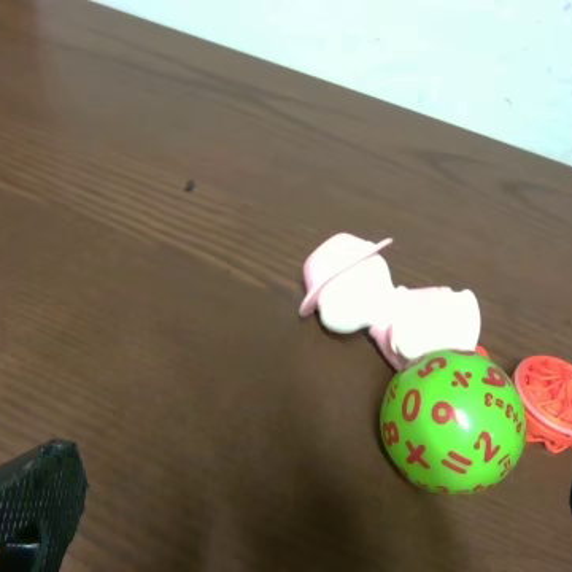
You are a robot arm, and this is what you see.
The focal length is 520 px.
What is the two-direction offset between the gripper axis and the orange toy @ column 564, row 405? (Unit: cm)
right by 13.3, down by 10.8

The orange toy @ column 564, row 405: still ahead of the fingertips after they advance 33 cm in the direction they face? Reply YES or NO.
NO

